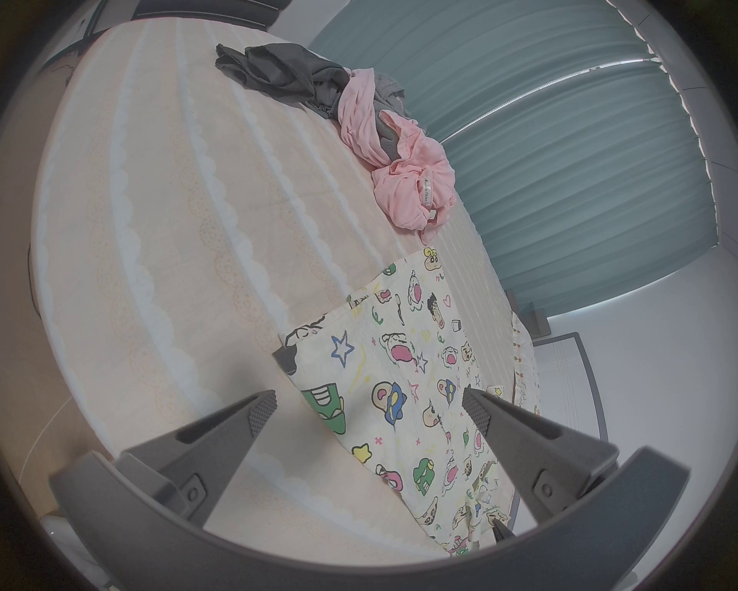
Operator: How far is the point at (437, 346) from me, looking through this camera?
Robot: 0.300 metres.
Operator: How far is the point at (204, 288) from the point at (437, 346)?
Robot: 0.302 metres.
Operator: Distance from camera to the point at (295, 413): does it exceed 0.31 metres?
Robot: No.
Operator: Tell me how far into the scene the point at (230, 311) sits, measured from the camera.
Robot: 0.120 metres.
Operator: Please determine how far apart the point at (360, 310) and the point at (295, 413) are.
Robot: 0.106 metres.
Operator: Tell me by how much the point at (409, 276) is farther from the camera than the point at (204, 288).
Robot: 0.185 metres.
Operator: What is the distance between the camera and the point at (446, 384)?
Robot: 0.292 metres.
Operator: Say the depth of the point at (360, 310).
Robot: 0.192 metres.
